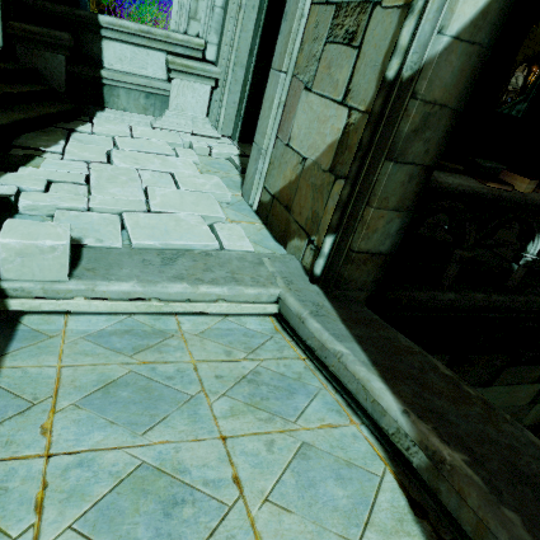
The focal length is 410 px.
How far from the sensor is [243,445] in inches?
89.7

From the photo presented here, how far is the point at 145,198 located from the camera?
469 centimetres

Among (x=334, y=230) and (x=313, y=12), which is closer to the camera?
(x=334, y=230)

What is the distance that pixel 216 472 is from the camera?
2.06m

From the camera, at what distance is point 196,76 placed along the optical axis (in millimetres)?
7572

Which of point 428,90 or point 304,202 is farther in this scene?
point 304,202

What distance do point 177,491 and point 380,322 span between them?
226cm

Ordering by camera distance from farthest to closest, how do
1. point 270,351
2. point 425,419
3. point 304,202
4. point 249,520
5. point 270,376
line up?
point 304,202, point 270,351, point 270,376, point 425,419, point 249,520

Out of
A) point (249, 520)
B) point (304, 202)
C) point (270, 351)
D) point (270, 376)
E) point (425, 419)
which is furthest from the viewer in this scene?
point (304, 202)

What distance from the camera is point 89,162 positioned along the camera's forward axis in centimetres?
529

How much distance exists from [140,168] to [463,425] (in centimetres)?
489

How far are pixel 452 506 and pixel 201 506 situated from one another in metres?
1.19

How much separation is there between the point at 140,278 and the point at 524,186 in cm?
376

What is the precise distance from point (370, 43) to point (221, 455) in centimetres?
337

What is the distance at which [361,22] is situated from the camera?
3.65 metres

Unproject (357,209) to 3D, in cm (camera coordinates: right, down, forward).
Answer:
(76, -53, 369)

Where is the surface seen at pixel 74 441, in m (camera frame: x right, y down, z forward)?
(-1.03, 0.90, 2.02)

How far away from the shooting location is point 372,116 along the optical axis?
3328 mm

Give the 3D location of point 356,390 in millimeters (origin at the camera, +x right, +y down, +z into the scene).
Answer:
(552, 789, 2683)

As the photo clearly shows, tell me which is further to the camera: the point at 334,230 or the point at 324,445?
the point at 334,230

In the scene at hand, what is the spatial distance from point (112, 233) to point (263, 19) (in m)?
5.44

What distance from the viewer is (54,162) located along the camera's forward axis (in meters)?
4.95

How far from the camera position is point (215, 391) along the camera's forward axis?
2.68m
